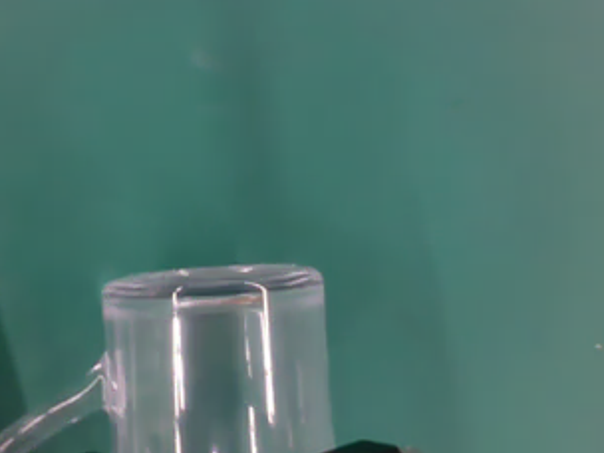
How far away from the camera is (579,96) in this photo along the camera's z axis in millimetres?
363

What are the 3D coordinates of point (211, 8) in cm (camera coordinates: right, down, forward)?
(-3.3, -8.0, 32.9)

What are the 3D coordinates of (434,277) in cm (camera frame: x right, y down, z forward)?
(5.1, 2.0, 35.3)

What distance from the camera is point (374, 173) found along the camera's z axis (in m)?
0.35

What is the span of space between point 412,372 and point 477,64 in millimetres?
122

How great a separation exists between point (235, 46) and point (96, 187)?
73 mm

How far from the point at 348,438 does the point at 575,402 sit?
94 millimetres

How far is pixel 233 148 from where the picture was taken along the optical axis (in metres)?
0.33

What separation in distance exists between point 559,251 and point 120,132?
17.8cm

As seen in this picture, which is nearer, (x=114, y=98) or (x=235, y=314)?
(x=235, y=314)

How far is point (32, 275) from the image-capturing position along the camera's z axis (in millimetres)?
318

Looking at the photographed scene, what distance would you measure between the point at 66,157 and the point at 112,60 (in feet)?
0.13

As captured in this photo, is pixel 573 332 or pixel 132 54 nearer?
pixel 132 54

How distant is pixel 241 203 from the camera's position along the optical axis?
0.33 meters

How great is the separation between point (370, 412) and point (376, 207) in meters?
0.08

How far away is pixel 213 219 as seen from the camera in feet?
1.09

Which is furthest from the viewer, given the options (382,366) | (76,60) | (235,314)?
(382,366)

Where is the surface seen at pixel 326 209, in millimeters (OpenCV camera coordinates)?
(9, -6, 342)

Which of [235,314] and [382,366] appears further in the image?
[382,366]

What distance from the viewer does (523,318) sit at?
0.36m

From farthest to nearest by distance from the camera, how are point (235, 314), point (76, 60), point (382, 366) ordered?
point (382, 366) → point (76, 60) → point (235, 314)

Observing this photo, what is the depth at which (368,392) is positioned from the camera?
349mm

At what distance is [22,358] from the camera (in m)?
0.32
